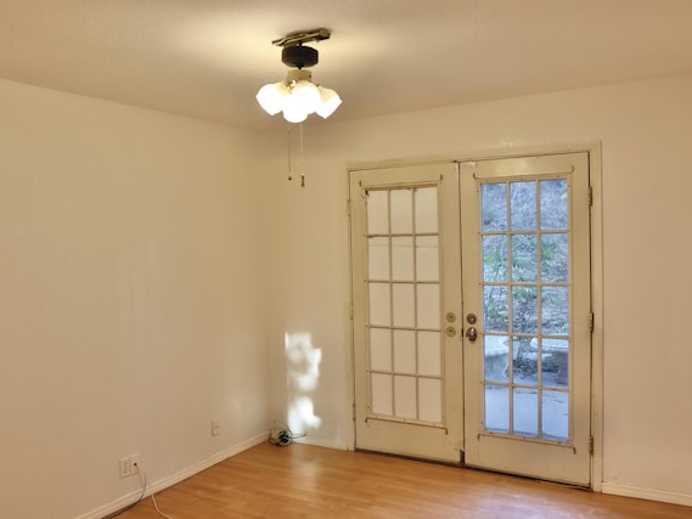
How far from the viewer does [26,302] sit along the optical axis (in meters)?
3.02

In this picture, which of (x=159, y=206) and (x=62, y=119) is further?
(x=159, y=206)

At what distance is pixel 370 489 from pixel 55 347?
6.87ft

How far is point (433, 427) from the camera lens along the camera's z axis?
4081mm

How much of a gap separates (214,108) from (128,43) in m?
1.33

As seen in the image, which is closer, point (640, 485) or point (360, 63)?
point (360, 63)

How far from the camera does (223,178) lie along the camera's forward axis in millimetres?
4298

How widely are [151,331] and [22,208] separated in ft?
3.65

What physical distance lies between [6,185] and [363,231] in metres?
2.30

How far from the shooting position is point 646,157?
3340 millimetres

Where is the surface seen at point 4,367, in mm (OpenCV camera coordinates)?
(-1750, 554, 2922)

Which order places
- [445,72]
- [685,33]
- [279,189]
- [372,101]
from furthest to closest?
[279,189] > [372,101] > [445,72] > [685,33]

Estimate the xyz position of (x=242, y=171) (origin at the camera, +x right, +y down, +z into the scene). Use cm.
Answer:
(-81, -69, 447)

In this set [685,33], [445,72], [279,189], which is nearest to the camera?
[685,33]

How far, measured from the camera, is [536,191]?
3.65m

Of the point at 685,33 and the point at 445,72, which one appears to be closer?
the point at 685,33

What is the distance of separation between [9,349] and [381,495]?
2299 mm

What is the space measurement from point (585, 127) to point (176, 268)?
2.80 metres

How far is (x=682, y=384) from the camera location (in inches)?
129

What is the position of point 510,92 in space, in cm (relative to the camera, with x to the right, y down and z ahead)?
(103, -104, 356)

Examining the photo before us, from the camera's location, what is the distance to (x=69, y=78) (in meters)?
2.96

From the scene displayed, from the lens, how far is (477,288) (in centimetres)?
388

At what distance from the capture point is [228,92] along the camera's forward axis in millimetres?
3372
